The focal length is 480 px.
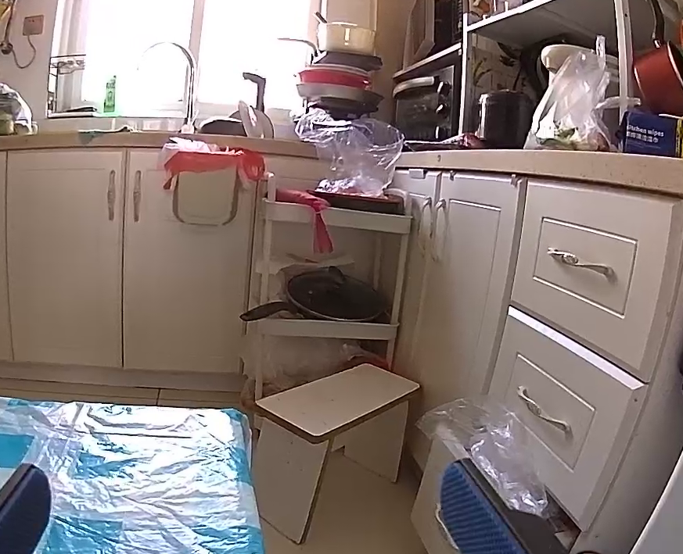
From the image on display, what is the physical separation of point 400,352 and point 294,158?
0.598m

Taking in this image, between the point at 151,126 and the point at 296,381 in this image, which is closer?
the point at 296,381

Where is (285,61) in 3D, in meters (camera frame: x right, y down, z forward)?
(-0.187, -0.871, 1.795)

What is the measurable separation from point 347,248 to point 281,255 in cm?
19.9

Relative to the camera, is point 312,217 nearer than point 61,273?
Yes

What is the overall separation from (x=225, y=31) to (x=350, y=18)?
508mm

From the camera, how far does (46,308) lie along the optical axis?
1.232 m

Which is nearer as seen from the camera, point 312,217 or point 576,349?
point 576,349

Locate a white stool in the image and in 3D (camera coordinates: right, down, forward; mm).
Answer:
(336,429), at (-4, 273, 841)

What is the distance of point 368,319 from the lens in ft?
4.103

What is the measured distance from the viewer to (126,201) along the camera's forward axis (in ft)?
4.047

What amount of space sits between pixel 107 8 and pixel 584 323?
6.638ft

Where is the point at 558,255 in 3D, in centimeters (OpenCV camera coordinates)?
(31.9, -3.9, 65.6)

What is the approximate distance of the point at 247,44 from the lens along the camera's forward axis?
5.816 feet

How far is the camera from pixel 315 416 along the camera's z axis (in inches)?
34.22

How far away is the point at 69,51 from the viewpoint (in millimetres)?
1618

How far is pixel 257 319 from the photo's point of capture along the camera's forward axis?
1.094 metres

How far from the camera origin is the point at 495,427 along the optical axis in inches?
28.44
